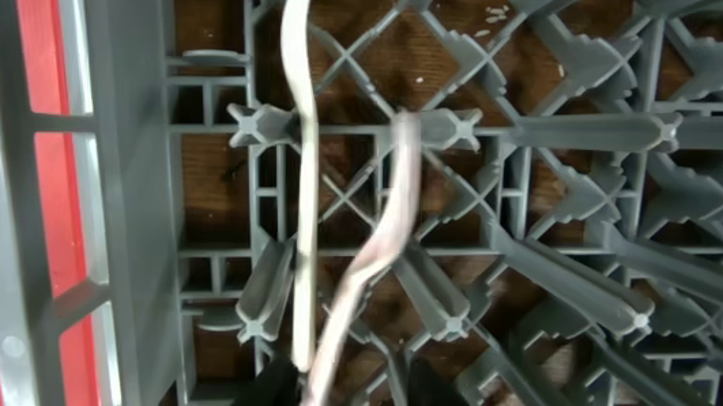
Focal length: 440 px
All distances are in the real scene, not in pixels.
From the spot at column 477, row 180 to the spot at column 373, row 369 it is 10.1 cm.
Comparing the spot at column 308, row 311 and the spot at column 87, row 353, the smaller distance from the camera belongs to the spot at column 308, row 311.
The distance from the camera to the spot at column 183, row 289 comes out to 19.0 cm.
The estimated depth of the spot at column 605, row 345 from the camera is 21.1 cm.
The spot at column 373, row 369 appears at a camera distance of 20.9 cm.
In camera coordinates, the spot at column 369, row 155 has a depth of 19.4 cm.
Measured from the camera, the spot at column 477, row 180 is 19.6 cm away.
